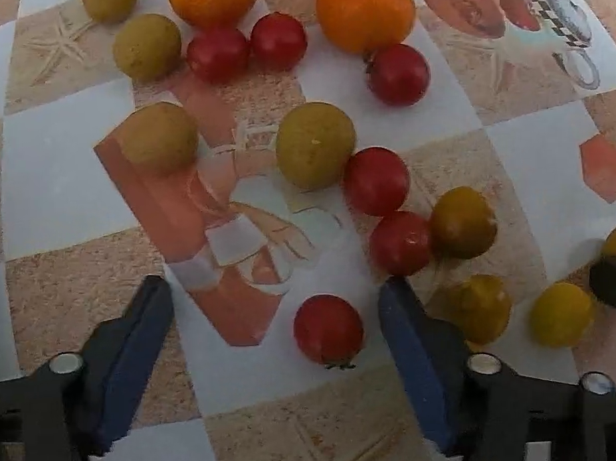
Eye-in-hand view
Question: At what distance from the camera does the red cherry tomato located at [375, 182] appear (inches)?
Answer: about 5 in

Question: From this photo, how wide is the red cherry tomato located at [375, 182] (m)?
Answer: about 0.02 m

